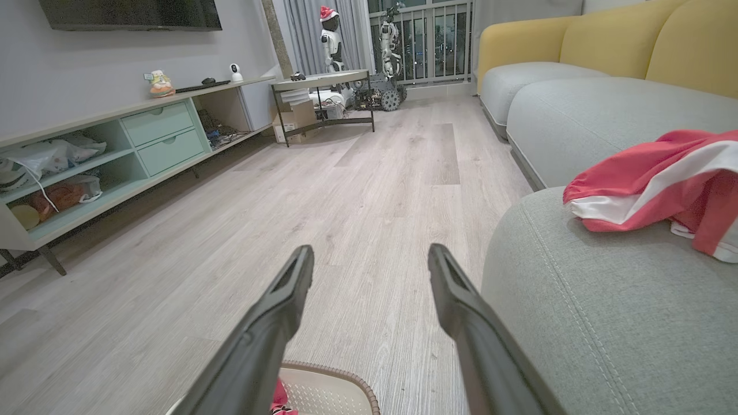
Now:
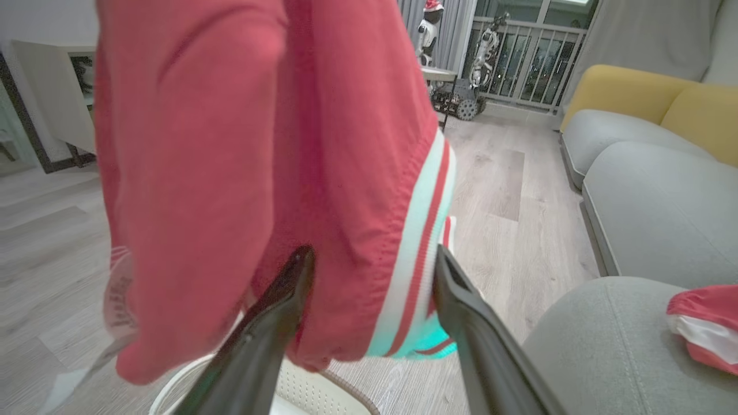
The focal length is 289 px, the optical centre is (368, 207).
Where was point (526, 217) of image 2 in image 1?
[466, 178]
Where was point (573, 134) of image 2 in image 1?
[488, 93]
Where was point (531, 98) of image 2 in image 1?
[445, 73]
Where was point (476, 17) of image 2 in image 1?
[371, 14]
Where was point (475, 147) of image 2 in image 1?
[407, 131]
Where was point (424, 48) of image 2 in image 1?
[333, 55]
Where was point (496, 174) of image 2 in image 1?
[432, 148]
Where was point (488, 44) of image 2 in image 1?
[389, 35]
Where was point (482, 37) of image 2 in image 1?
[382, 30]
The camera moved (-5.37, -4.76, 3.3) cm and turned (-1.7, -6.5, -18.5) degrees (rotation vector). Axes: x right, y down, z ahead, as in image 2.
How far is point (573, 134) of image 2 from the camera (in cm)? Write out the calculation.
In image 1: (488, 93)
Lens distortion: small
Corrected for the turn = (488, 93) rotated by (1.7, 6.5, 18.5) degrees = (564, 128)
Shift in x = 564 − 573 = -9 px, too small to triangulate
Depth by eye ≈ 204.2 cm
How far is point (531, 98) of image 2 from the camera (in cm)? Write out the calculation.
In image 1: (445, 73)
Lens distortion: small
Corrected for the turn = (445, 73) rotated by (1.7, 6.5, 18.5) degrees = (525, 95)
Shift in x = 525 − 531 = -6 px, too small to triangulate
Depth by eye ≈ 342.5 cm
